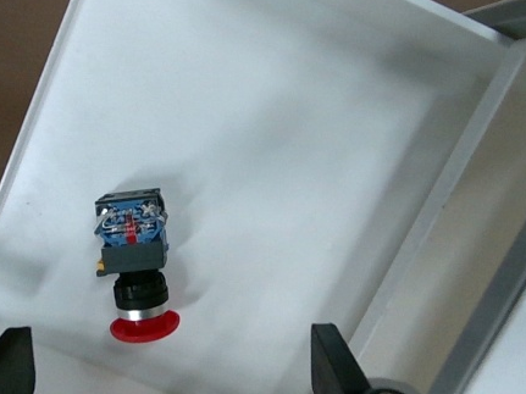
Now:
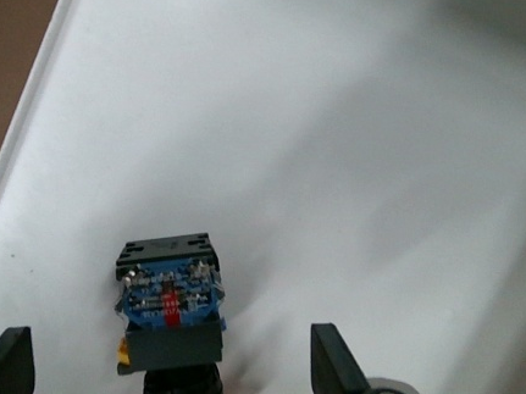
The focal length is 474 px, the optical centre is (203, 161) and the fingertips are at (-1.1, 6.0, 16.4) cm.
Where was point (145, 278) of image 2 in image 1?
[113, 212]
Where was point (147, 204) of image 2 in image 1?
[118, 167]
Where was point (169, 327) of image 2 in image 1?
[129, 244]
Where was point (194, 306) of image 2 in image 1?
[145, 231]
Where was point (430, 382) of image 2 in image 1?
[316, 296]
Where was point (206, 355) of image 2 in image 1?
[154, 263]
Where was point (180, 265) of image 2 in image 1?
[135, 204]
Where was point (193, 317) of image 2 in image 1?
[144, 238]
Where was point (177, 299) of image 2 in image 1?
[134, 226]
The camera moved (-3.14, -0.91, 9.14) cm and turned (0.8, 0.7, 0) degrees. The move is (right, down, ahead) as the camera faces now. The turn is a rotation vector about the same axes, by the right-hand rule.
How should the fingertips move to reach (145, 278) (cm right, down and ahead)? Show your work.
Same point in image 1: (113, 212)
Lens distortion: small
Corrected for the turn = (113, 212) rotated by (-0.8, -0.7, 0) degrees = (107, 219)
Parallax in y = 219 - 278 = -59 px
Pixels from centre = 219 - 161 = 58 px
Depth = (focal length * move down - pixels from centre * move ahead) / parallax = (474 * (-0.91) - 58 * 9.14) / (-59) = (-431.34 - 530.12) / (-59) = -961.46 / (-59) = 16.3 cm
Right of the camera = (x - centre x) * depth / focal length = (145 - 203) * 16.3 / 474 = -2.0 cm
Down from the camera = (y - centre y) * depth / focal length = (278 - 161) * 16.3 / 474 = 4.0 cm
Offset = (right, down, depth) - fingertips = (-2.0, 4.0, 16.3) - (-1.1, 6.0, 16.4) = (-0.9, -2.0, -0.1) cm
If I closed now, would that point be between the fingertips? no
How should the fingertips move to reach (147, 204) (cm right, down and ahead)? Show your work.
Same point in image 1: (118, 167)
Lens distortion: small
Corrected for the turn = (118, 167) rotated by (-0.8, -0.7, 0) degrees = (112, 174)
Parallax in x = 112 - 147 = -35 px
Pixels from centre = 112 - 203 = -91 px
Depth = (focal length * move right - pixels from centre * move ahead) / parallax = (474 * (-3.14) - (-91) * 9.14) / (-35) = (-1488.36 - (-831.74)) / (-35) = -656.62 / (-35) = 18.8 cm
Right of the camera = (x - centre x) * depth / focal length = (147 - 203) * 18.8 / 474 = -2.2 cm
Down from the camera = (y - centre y) * depth / focal length = (204 - 161) * 18.8 / 474 = 1.7 cm
Offset = (right, down, depth) - fingertips = (-2.2, 1.7, 18.8) - (-1.1, 6.0, 16.4) = (-1.1, -4.3, 2.4) cm
If I closed now, would that point be between the fingertips? no
